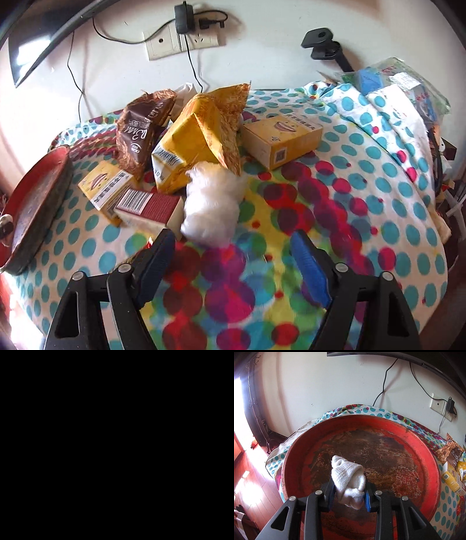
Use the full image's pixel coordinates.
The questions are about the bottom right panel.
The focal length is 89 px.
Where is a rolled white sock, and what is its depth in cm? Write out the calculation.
Location: (348, 477)
Endpoints: (333, 482), (365, 483)
Size in the image = sqrt((365 - 333)^2 + (483 - 482)^2) = 32 px
True size ≈ 3.4 cm
Distance = focal length * true size / size in the image = 89 * 3.4 / 32 = 9.5 cm
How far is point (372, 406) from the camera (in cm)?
34.9
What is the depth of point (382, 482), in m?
0.148
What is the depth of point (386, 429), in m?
0.268
